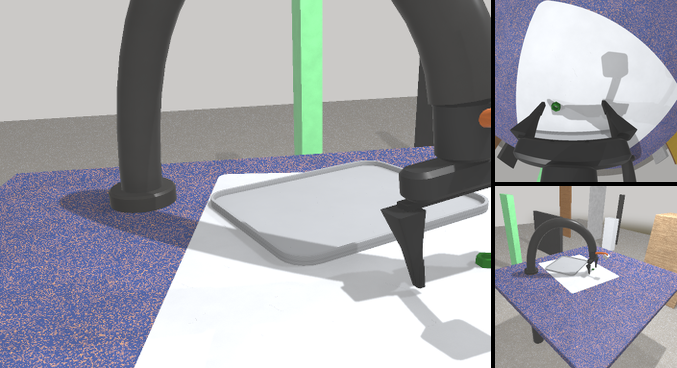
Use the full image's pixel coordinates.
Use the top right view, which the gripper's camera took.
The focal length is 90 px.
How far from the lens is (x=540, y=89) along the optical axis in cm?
14.8

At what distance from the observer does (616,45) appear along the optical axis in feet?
0.38

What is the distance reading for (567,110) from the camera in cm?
16.9

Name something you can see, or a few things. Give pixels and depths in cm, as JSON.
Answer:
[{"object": "nut", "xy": [555, 108], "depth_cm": 16.3}]

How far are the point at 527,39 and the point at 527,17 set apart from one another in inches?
1.69

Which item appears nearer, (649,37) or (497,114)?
(649,37)

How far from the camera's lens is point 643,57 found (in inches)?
4.83

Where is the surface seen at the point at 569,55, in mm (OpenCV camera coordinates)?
(-24, -53, 123)

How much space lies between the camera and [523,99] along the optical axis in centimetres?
15.8

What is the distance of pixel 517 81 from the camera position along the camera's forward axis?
140 millimetres

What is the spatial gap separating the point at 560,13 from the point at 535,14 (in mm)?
44

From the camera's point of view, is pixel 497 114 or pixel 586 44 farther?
pixel 497 114

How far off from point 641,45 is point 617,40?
4.3 centimetres

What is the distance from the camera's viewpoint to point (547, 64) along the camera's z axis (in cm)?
12.8

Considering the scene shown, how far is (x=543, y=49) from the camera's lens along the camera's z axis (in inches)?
4.59

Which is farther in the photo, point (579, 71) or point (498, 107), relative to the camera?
point (498, 107)

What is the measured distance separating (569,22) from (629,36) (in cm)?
9.4

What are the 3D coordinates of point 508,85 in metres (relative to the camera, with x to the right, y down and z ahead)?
(-0.171, -0.012, 0.144)
